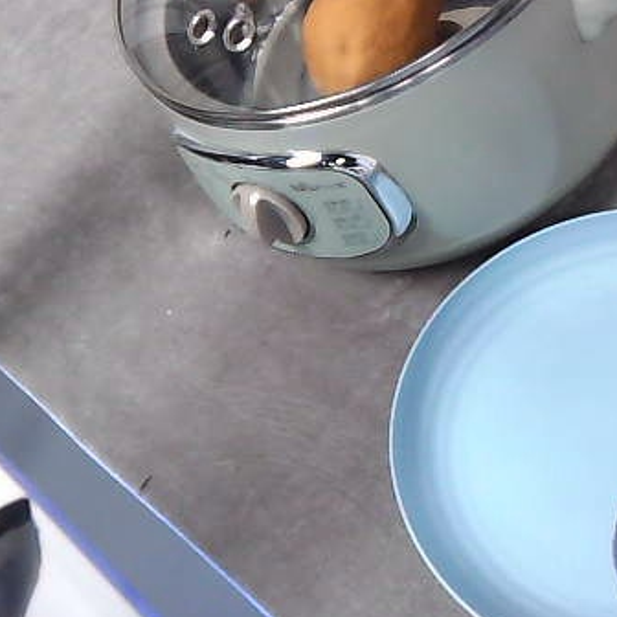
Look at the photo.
To center the potato at (371, 6) on the gripper's axis, what sideways and vertical motion is required?
A: right by 1 in, up by 3 in
B: left by 1 in, down by 3 in
C: right by 1 in, down by 3 in
D: left by 1 in, up by 3 in
Answer: A: right by 1 in, up by 3 in
Along the tool's pointing axis, how far past the tip is the potato at (371, 6)?
A: 12 in
B: 6 in
C: 3 in
Answer: A: 12 in
